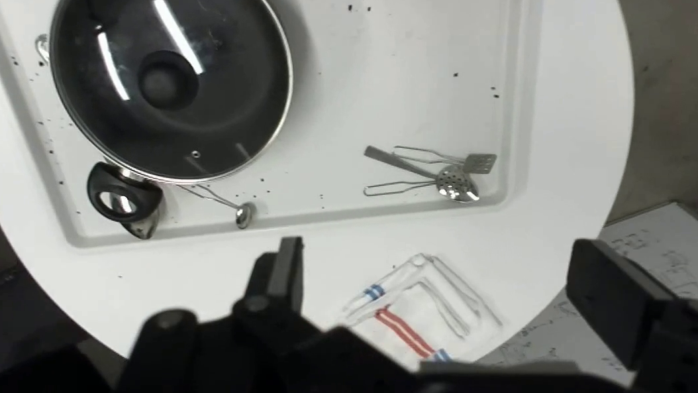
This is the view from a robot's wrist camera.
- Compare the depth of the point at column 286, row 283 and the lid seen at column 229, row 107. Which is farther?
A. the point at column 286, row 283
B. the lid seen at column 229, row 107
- B. the lid seen at column 229, row 107
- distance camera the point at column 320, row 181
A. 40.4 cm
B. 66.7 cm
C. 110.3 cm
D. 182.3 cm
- B. 66.7 cm
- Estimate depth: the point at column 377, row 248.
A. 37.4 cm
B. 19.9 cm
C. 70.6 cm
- C. 70.6 cm
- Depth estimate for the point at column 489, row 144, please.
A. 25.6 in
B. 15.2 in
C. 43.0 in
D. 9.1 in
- A. 25.6 in
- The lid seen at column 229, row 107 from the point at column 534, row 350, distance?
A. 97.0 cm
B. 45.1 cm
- A. 97.0 cm
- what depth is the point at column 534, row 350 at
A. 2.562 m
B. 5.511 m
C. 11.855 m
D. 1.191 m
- D. 1.191 m
